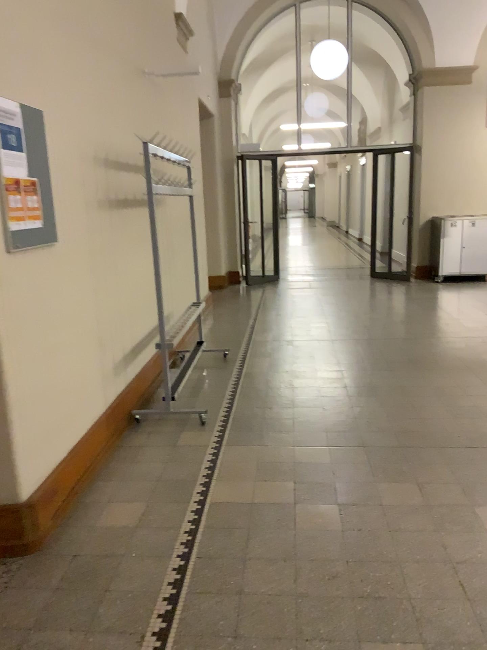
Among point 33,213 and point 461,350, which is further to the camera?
point 461,350

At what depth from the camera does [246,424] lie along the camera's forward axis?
11.4ft

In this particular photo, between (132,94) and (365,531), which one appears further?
(132,94)

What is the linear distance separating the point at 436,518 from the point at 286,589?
31.5 inches

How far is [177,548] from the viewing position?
2230 millimetres

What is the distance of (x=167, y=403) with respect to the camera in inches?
146

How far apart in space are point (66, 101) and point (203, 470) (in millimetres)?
2012

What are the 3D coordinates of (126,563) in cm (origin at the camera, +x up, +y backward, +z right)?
(-98, -215, -46)

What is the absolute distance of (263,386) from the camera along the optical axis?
4129mm

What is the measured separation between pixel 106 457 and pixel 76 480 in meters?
0.41

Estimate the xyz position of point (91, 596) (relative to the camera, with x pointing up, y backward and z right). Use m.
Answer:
(-1.02, -1.98, -0.55)

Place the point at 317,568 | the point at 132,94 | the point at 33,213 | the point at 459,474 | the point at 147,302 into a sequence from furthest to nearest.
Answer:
1. the point at 147,302
2. the point at 132,94
3. the point at 459,474
4. the point at 33,213
5. the point at 317,568

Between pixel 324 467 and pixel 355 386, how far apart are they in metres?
1.28

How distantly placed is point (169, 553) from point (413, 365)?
2.85 m

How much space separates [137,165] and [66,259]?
1456 mm

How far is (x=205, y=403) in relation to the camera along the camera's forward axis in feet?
12.5

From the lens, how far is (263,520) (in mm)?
2408

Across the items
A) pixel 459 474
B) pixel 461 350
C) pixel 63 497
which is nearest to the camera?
pixel 63 497

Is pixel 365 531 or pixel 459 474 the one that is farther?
pixel 459 474

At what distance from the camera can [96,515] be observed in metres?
2.50

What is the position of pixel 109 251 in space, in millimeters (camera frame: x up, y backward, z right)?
(411, -3348, -826)

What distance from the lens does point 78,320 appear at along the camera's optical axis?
2.84 m

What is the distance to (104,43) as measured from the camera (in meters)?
3.29
